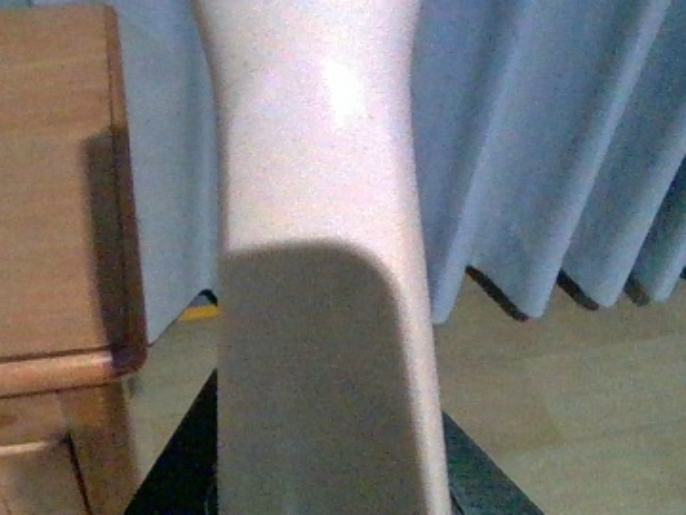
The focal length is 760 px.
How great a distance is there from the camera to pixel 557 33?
87.7 centimetres

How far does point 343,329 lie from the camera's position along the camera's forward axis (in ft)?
0.24

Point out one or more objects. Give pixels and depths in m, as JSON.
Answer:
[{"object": "brush", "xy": [311, 50], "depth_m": 0.083}]

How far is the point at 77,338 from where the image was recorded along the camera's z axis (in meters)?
0.40

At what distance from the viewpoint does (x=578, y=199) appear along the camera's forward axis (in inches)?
41.84

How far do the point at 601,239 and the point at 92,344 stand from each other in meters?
0.96

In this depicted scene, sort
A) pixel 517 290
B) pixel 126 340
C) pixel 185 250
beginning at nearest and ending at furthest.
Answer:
1. pixel 126 340
2. pixel 185 250
3. pixel 517 290

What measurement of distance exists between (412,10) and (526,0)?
2.490ft

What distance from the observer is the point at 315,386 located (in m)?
0.07

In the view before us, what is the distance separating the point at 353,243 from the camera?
76 mm

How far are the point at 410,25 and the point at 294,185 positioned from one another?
0.091 ft

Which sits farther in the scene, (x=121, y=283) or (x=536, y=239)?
(x=536, y=239)

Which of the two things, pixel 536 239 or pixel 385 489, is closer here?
pixel 385 489

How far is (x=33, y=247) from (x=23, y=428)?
11.0 centimetres

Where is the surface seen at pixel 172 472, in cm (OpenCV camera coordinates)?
(-1.7, 2.2, 7.6)

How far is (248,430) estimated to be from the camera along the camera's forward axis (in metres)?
0.07

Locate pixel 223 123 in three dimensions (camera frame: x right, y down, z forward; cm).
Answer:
(-1.4, -1.5, 8.6)

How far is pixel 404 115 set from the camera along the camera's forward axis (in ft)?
0.28
